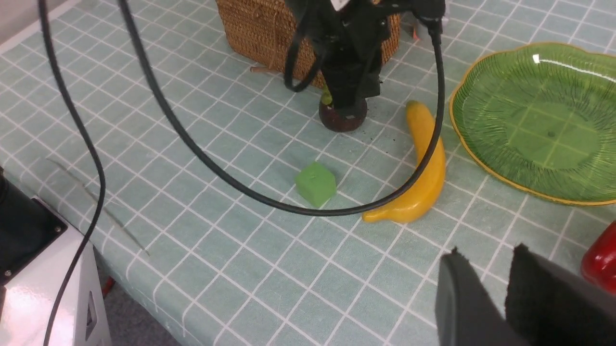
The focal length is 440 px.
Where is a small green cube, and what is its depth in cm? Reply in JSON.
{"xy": [315, 184], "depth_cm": 50.6}
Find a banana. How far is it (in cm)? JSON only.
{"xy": [426, 172], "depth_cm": 49.8}
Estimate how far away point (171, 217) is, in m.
0.54
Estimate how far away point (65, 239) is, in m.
0.56
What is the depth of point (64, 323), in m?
0.51
